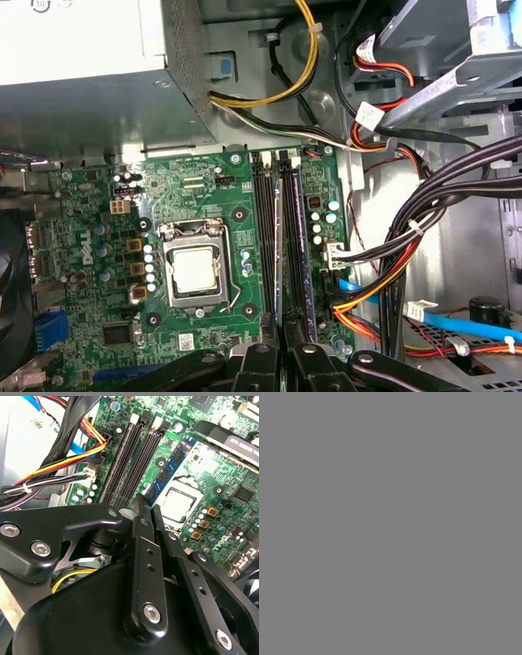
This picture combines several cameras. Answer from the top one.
How far off is the spot at pixel x=354, y=131 from whoever took this picture, in metres? Just the number. Answer: 0.229
I need to know which is nearer the camera, the spot at pixel x=484, y=185 or the spot at pixel x=248, y=218. Answer: spot at pixel x=484, y=185
Depth reading at the spot at pixel x=216, y=196, in metres? Just the number. Answer: 0.253
Looking at this photo, what's the depth of the spot at pixel x=510, y=122, in metres? Just the number. Answer: 0.243
Is the spot at pixel x=174, y=276 less than 0.4 metres away from where the picture was taken? Answer: yes
